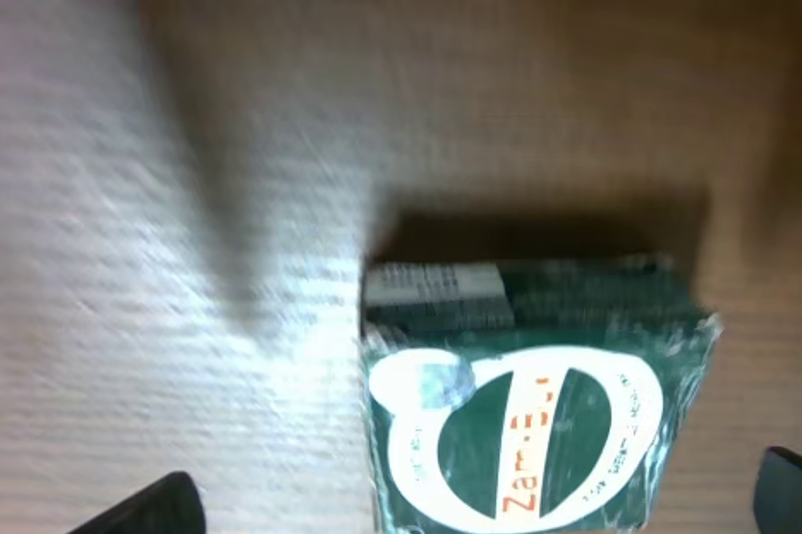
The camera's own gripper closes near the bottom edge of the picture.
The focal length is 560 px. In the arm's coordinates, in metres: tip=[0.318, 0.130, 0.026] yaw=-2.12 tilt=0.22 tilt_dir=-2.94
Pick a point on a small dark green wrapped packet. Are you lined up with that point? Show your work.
Small dark green wrapped packet: pixel (540, 412)
Where the gripper would land: (451, 446)
Offset right in the picture ≈ 0.017 m
Offset up in the picture ≈ 0.006 m
Picture right, in the arm's axes = (cos(yaw), sin(yaw)) = (cos(-2.12), sin(-2.12)) = (-0.522, -0.853)
Picture up, in the arm's axes = (-sin(yaw), cos(yaw)) = (0.853, -0.522)
Move = offset right × picture right + offset up × picture up = 0.017 × (-0.522, -0.853) + 0.006 × (0.853, -0.522) = (-0.004, -0.018) m
Target = tip + move = (0.318, 0.130) + (-0.004, -0.018) = (0.314, 0.112) m
Distance to move = √((-0.004)² + (-0.018)²) = 0.018 m
Lined up (within 0.02 m)? 0.018 < 0.02, so yes
